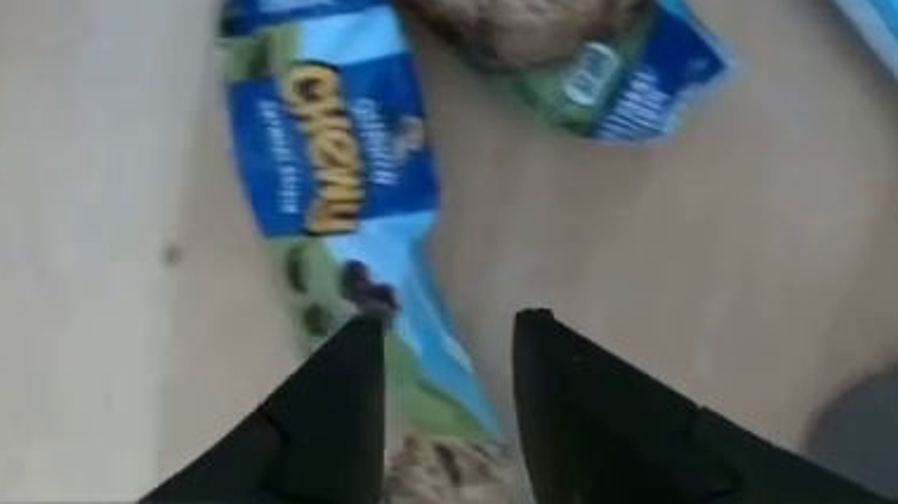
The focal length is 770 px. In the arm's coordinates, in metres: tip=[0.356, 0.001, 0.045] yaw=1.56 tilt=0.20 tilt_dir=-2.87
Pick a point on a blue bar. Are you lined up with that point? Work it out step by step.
Blue bar: pixel (347, 243)
Where the gripper would land: (437, 281)
Offset right in the picture ≈ -0.016 m
Offset up in the picture ≈ 0.008 m
Picture right, in the arm's axes = (cos(yaw), sin(yaw)) = (cos(1.56), sin(1.56)) = (0.011, 1.000)
Picture up, in the arm's axes = (-sin(yaw), cos(yaw)) = (-1.000, 0.011)
Move = offset right · picture right + offset up · picture up = -0.016 · (0.011, 1.000) + 0.008 · (-1.000, 0.011) = (-0.008, -0.016) m
Target = tip + move = (0.356, 0.001) + (-0.008, -0.016) = (0.348, -0.015) m
Length of the move = √((-0.008)² + (-0.016)²) = 0.018 m
Lined up (within 0.02 m)? 0.018 < 0.02, so yes
